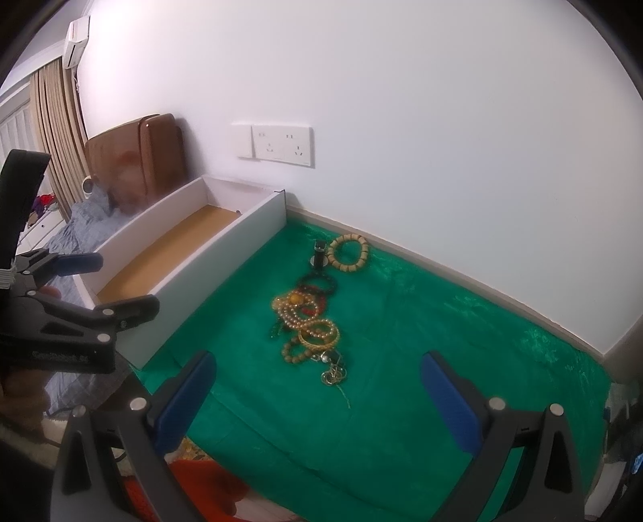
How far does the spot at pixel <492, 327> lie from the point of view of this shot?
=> 39.9 centimeters.
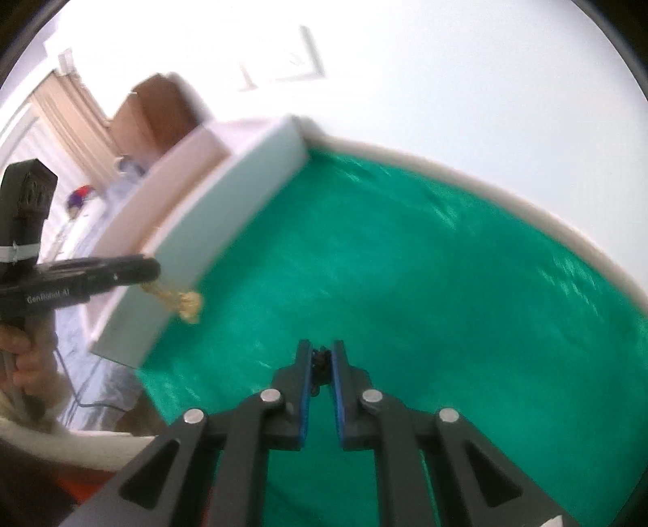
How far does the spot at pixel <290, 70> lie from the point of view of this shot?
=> 28.2 centimeters.
